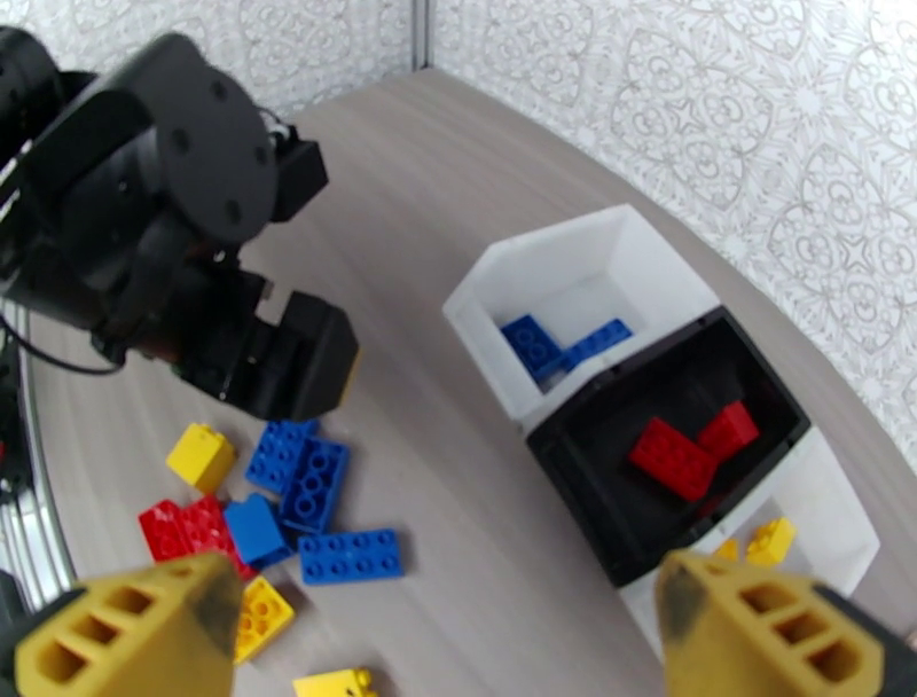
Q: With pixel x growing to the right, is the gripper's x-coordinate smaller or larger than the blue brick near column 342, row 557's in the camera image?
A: larger
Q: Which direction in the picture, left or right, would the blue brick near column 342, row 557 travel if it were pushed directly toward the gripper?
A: right
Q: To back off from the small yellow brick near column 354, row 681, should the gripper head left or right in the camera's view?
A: right
